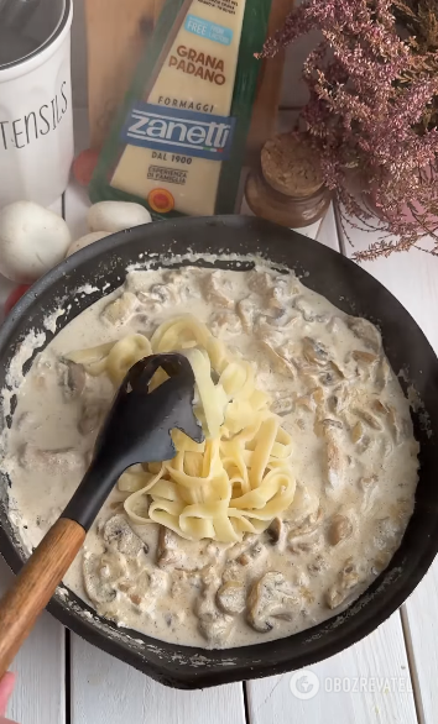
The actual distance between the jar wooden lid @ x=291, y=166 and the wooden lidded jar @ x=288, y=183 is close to 1.5 cm.
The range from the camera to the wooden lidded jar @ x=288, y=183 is 84.6 cm.
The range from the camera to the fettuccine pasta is 77.2 cm.
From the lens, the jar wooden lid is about 85.1 cm away.
